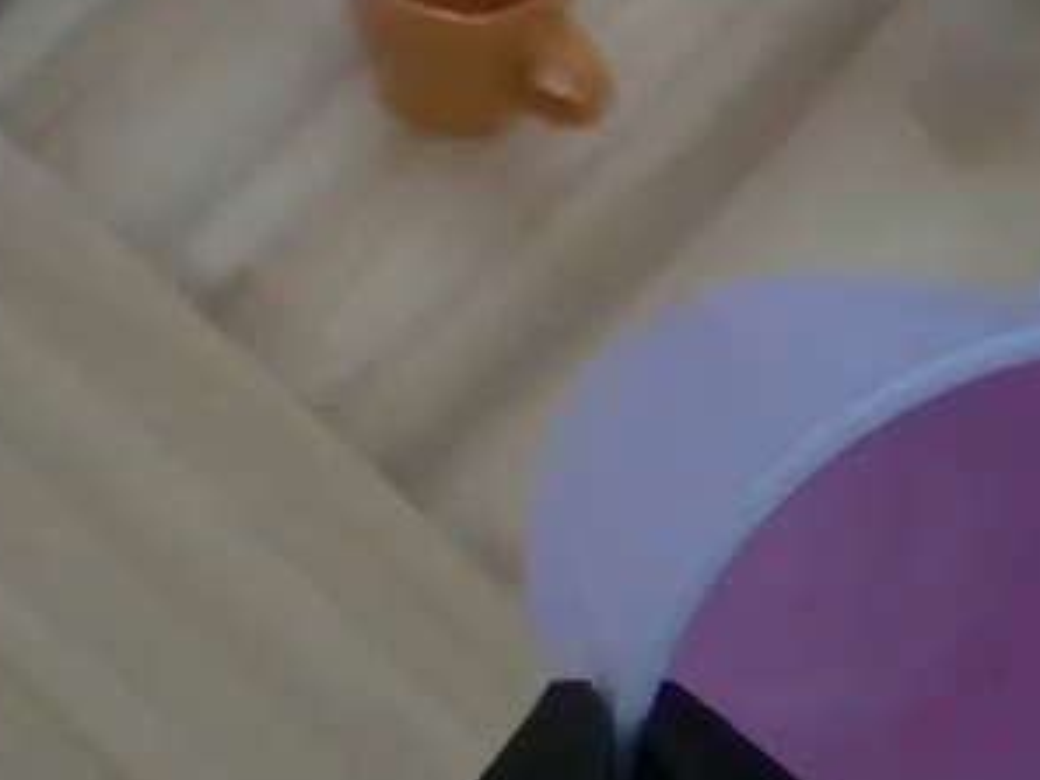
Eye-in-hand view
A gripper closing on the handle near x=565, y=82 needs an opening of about 30 millimeters.
